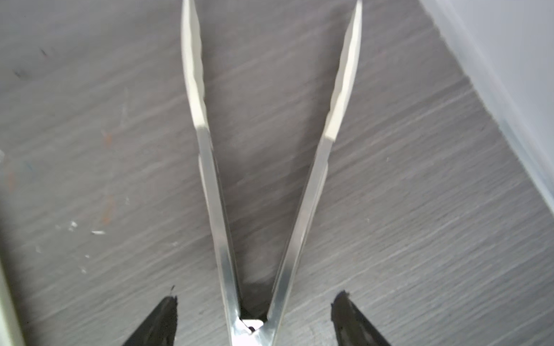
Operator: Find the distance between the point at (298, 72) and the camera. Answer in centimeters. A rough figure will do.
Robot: Estimated at 18 cm.
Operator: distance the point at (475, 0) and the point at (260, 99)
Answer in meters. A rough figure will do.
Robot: About 0.22 m, straight-line.
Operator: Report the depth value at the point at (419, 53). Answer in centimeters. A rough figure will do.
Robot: Depth: 19 cm.
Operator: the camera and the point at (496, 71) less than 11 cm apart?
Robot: No.
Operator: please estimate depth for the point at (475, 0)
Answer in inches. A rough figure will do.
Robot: Approximately 9 in.
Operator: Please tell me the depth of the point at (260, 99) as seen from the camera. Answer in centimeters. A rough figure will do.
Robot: Estimated at 17 cm.
